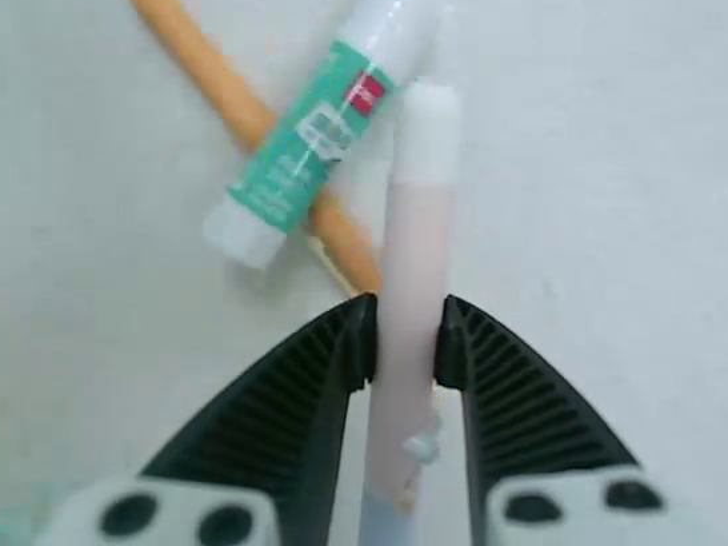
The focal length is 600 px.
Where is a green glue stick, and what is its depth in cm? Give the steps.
Pixel: (380, 44)
Edges: (293, 102), (351, 142)
Span in the image = √((351 − 293)² + (142 − 102)²) = 70 px
Actual span ≈ 1.8 cm
Distance from the camera = focal length × actual span ÷ span in the image = 600 × 1.8 ÷ 70 = 15.4 cm
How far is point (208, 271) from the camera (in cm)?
18.6
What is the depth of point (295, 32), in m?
0.172
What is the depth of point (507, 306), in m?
0.179
